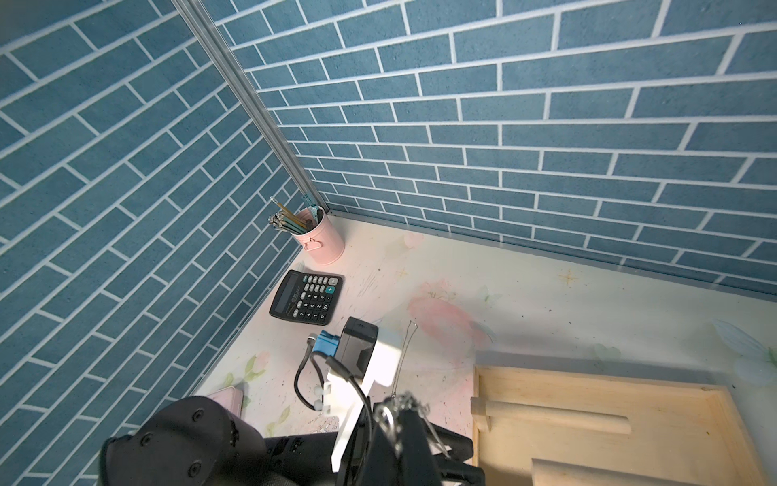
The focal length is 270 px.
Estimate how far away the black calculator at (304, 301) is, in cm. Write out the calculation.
True span: about 11.5 cm
Opposite edges: (302, 322), (309, 273)
Span in the image = sqrt((309 - 302)^2 + (322 - 273)^2) = 49 px
Depth = focal length * true span / span in the image = 270 * 11.5 / 49 = 63.4 cm
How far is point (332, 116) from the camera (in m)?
0.578
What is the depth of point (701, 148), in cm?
33.1
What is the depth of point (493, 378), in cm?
44.8
